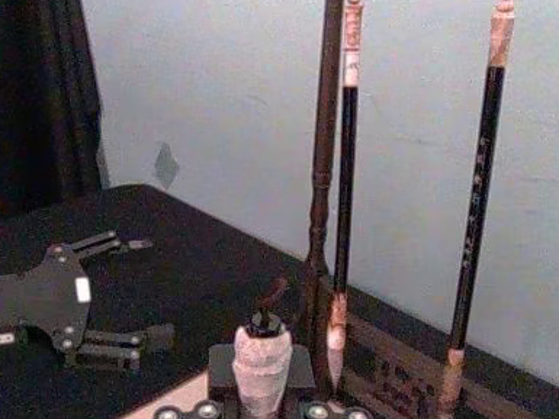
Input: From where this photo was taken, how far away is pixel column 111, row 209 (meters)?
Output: 0.829 meters
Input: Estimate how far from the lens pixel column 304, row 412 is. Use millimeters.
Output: 137 millimeters
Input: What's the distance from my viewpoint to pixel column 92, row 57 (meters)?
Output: 0.917 meters
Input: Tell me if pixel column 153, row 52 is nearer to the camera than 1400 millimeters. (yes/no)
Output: yes
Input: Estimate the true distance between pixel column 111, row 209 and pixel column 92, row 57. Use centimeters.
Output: 27.6 centimeters
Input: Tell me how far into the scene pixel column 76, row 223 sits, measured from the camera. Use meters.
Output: 0.791 meters
